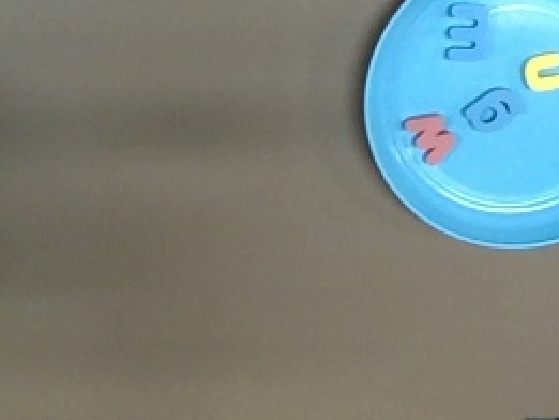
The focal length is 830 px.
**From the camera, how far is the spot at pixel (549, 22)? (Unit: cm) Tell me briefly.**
I'd estimate 50.7 centimeters.

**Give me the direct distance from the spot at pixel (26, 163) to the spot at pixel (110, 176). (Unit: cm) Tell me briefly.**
I'd say 5.8 centimeters.

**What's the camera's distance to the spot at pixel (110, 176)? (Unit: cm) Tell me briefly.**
That's 58.1 centimeters.

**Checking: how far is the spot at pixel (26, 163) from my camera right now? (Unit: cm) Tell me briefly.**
It's roughly 58.3 centimeters from the lens.

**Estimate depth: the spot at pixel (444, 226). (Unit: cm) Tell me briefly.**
Looks like 54.9 centimeters.

